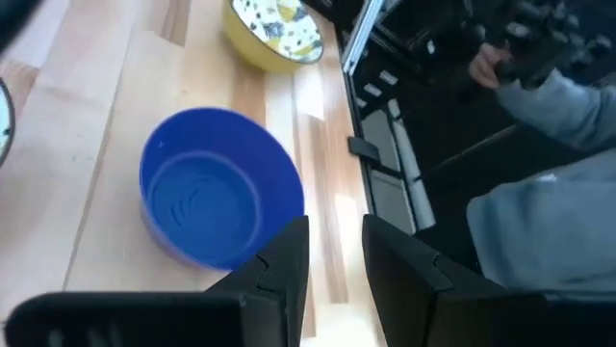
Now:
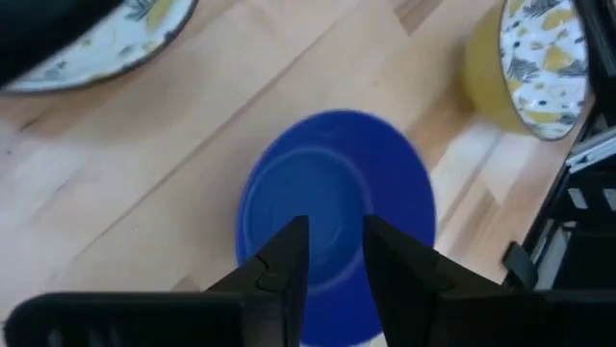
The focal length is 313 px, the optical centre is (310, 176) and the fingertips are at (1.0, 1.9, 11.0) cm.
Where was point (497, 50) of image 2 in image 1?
[245, 26]
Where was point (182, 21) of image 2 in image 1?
[11, 119]
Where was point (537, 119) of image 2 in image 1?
[302, 53]
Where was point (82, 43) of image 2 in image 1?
out of view
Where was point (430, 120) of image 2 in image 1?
[240, 94]
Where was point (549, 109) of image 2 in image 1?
[304, 44]
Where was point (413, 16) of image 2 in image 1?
[177, 33]
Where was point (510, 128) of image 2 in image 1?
[292, 69]
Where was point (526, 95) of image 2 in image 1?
[288, 43]
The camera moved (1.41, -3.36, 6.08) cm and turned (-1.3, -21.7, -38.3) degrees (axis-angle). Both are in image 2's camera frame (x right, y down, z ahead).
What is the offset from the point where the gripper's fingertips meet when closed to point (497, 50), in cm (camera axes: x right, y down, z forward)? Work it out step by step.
In image 1: (245, 26)
Lens distortion: small, but there's too little parallax to triangulate reliably
Estimated depth: about 21.1 cm
Right of the camera: about 12.8 cm
Down from the camera: about -8.6 cm
From the fingertips = (right, down, depth) - fingertips = (12.8, -8.6, 21.1) - (1.0, 1.9, 11.0) = (11.8, -10.5, 10.1) cm
Between the fingers? no
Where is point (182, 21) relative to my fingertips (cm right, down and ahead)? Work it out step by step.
In image 1: (11, 119)
Lens distortion: small
Corrected for the turn = (11, 119) rotated by (1.3, 21.7, 38.3) degrees = (252, 17)
Parallax in x = 252 - 182 = 70 px
Pixels from centre = 252 - 310 = -58 px
Depth = (focal length * move right - pixels from centre * move ahead) / parallax = (313 * 1.41 - (-58) * 6.08) / 70 = (441.33 - (-352.64)) / 70 = 793.97 / 70 = 11.3 cm
Right of the camera = (x - centre x) * depth / focal length = (182 - 310) * 11.3 / 313 = -4.6 cm
Down from the camera = (y - centre y) * depth / focal length = (21 - 176) * 11.3 / 313 = -5.6 cm
From the fingertips = (right, down, depth) - fingertips = (-4.6, -5.6, 11.3) - (1.0, 1.9, 11.0) = (-5.6, -7.5, 0.3) cm
Between the fingers? no
